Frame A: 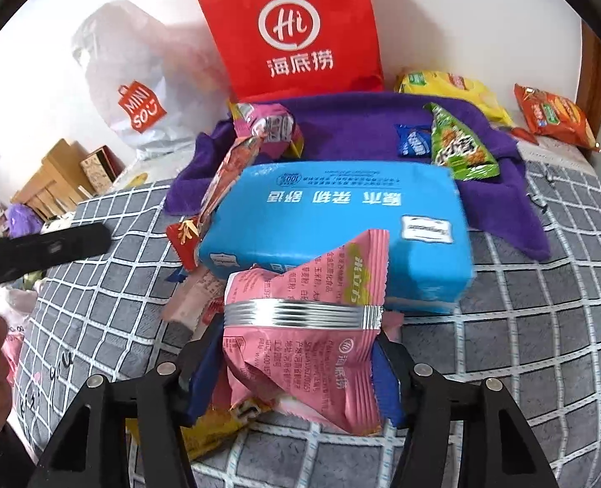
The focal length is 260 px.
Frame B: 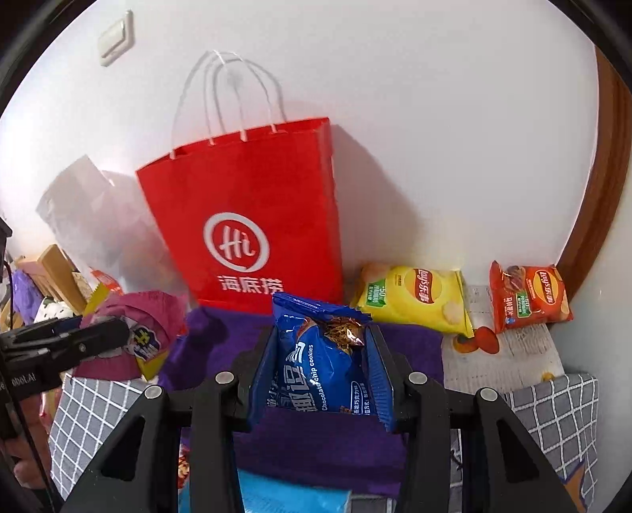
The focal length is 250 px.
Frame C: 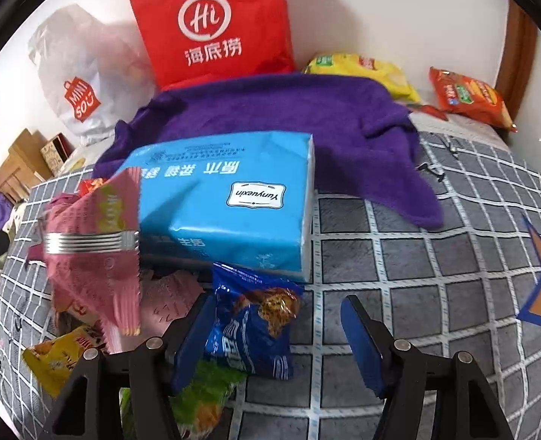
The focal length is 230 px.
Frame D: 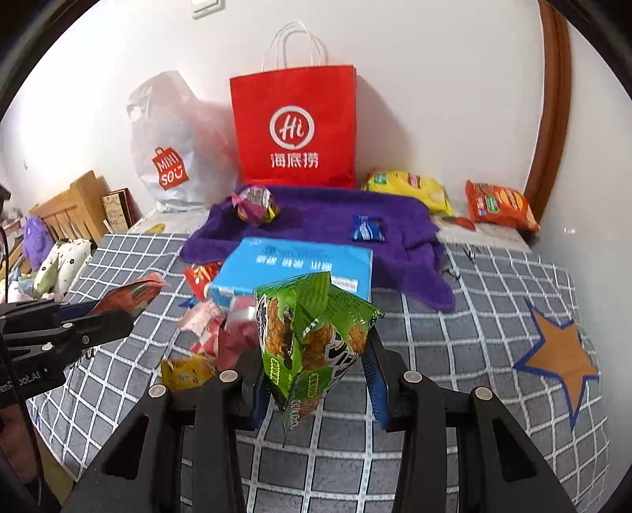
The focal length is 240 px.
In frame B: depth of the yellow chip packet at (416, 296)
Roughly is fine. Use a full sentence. Seen from the camera, the yellow chip packet at (416, 296) lies at a depth of 33 centimetres.
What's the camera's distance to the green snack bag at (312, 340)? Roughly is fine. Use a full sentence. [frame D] From where the picture was taken, the green snack bag at (312, 340) is about 7 centimetres away.
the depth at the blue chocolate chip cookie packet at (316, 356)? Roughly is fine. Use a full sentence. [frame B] The distance between the lens and the blue chocolate chip cookie packet at (316, 356) is 10 centimetres.
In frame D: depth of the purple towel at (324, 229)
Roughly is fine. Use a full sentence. As far as I can tell, the purple towel at (324, 229) is 39 centimetres from the camera.
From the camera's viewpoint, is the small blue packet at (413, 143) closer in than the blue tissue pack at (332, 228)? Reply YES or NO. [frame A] NO
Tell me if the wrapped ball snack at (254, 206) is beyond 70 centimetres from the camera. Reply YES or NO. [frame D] NO
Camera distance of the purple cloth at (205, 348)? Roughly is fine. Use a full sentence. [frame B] The estimated depth of the purple cloth at (205, 348) from the camera is 32 centimetres.
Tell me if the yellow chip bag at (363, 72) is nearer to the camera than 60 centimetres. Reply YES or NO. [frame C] YES
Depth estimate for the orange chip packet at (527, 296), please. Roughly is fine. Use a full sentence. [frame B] Looking through the camera, the orange chip packet at (527, 296) is about 29 centimetres away.
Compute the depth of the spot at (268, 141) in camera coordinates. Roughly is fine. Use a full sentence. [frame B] The image puts the spot at (268, 141) at a depth of 19 centimetres.
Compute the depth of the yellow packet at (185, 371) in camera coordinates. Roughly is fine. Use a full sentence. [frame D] Measured from the camera, the yellow packet at (185, 371) is 16 centimetres away.
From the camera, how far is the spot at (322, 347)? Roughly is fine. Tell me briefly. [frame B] The spot at (322, 347) is at a depth of 10 centimetres.
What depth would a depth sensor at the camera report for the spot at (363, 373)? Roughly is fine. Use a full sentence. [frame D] In camera coordinates, the spot at (363, 373) has a depth of 21 centimetres.
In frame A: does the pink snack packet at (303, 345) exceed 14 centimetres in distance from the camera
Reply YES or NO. NO
